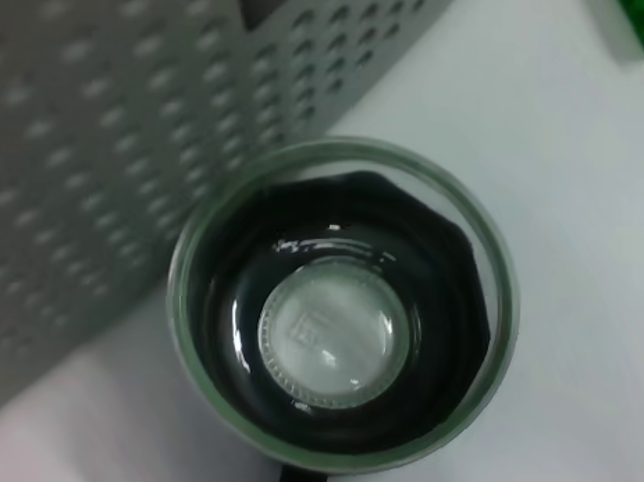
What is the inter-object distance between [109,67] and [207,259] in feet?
0.249

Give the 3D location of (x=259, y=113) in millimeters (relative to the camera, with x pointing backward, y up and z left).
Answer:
(-181, 27, 13)

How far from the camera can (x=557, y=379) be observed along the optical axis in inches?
8.99

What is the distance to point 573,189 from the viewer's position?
24.5cm

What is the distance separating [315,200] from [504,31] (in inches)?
3.66

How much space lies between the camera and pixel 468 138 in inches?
9.79

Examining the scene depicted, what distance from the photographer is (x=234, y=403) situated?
18.9 centimetres

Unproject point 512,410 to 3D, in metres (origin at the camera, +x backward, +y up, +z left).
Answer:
(-0.226, -0.046, -0.051)

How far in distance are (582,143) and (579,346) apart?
6.1cm

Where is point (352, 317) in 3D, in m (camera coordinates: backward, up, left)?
(-0.232, -0.021, -0.008)

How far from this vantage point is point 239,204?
19.5 centimetres

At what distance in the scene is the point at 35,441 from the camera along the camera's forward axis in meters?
0.219

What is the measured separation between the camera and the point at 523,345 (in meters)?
0.231

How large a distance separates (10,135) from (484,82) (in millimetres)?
166

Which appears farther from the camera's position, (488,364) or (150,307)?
(150,307)

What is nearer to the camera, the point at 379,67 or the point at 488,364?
the point at 488,364

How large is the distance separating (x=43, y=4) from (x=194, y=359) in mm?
91

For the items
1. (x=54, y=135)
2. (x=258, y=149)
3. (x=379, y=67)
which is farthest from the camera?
(x=379, y=67)

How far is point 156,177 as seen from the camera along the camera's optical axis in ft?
0.546

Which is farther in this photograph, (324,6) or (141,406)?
(141,406)

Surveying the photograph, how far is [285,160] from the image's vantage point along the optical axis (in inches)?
7.61

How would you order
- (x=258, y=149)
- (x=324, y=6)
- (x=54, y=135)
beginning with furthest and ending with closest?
1. (x=258, y=149)
2. (x=324, y=6)
3. (x=54, y=135)

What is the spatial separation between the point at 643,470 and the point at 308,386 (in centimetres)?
9.2
